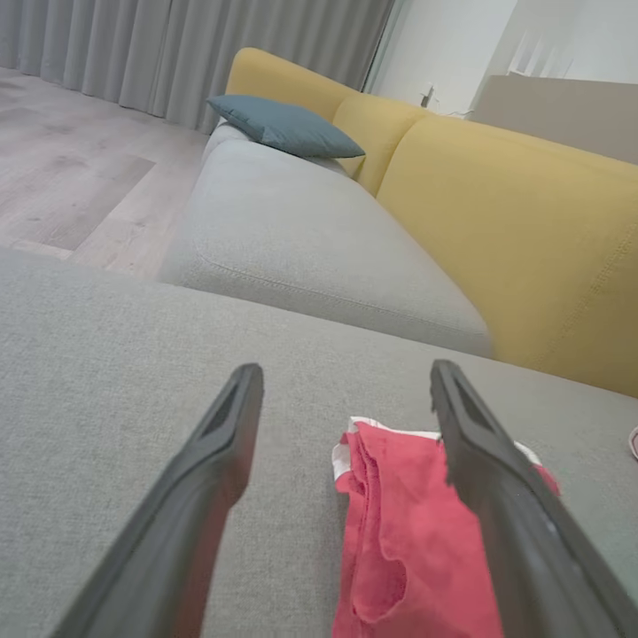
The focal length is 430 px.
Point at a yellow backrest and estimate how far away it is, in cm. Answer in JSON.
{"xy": [556, 240], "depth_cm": 74.4}
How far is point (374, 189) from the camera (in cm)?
168.7
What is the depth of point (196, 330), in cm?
35.8
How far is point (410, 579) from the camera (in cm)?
17.3
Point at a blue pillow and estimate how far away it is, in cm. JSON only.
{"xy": [285, 128], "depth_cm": 156.7}
